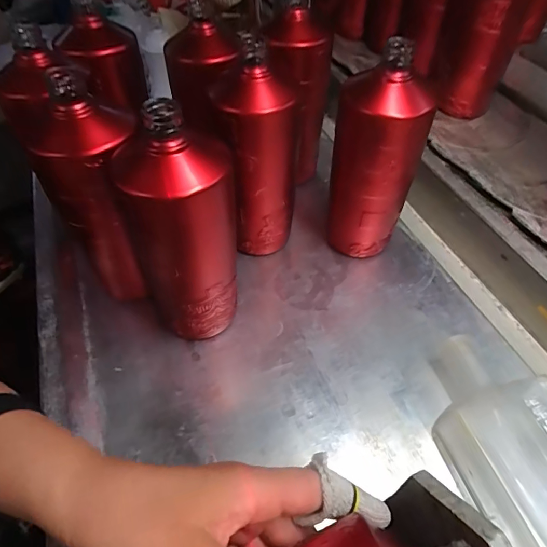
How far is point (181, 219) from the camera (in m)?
0.288
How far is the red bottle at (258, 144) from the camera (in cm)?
39.1
